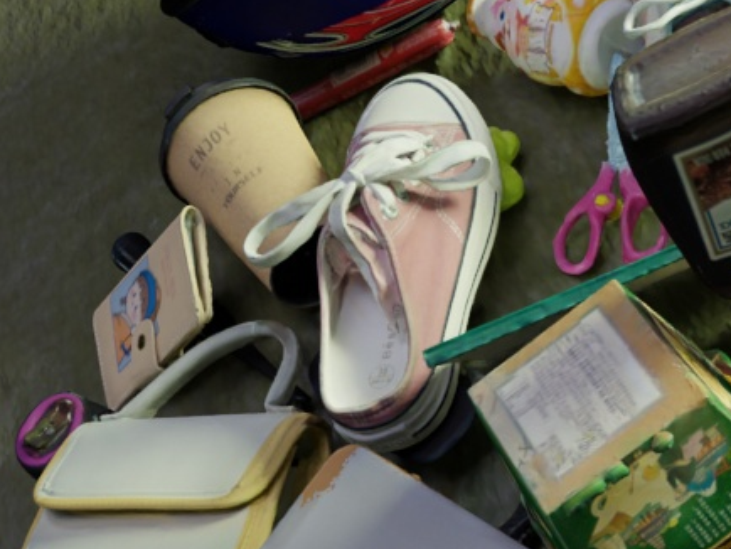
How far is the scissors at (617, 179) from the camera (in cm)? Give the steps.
Edges: (609, 103), (669, 242)
True size across the line of sight ≈ 7.9 cm
Size in the image = √((669 - 609)² + (242 - 103)²) = 151 px
Focal length ≈ 1550 px
Distance = focal length × true size / size in the image = 1550 × 7.9 / 151 = 81.1 cm
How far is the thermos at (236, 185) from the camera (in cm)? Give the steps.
Edges: (162, 133), (318, 290)
True size across the line of sight ≈ 13.1 cm
Size in the image = √((318 - 162)² + (290 - 133)²) = 221 px
Distance = focal length × true size / size in the image = 1550 × 13.1 / 221 = 91.9 cm
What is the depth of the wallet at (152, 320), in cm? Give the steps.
Edges: (191, 207), (113, 410)
True size across the line of sight ≈ 12.9 cm
Size in the image = √((191 - 113)² + (410 - 207)²) = 217 px
Distance = focal length × true size / size in the image = 1550 × 12.9 / 217 = 92.1 cm
